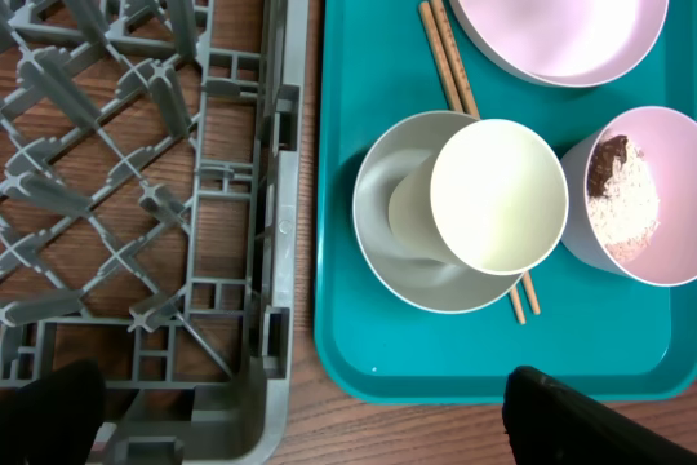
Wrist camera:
Q1. If this photo were rotated 90 degrees counterclockwise, would the cup at 498,194 end up nearer the bottom or top?
A1. Top.

Q2. As seen from the camera, a string stretched from the gripper to the cup at 498,194 would run in which direction, right or left?
A2. Right.

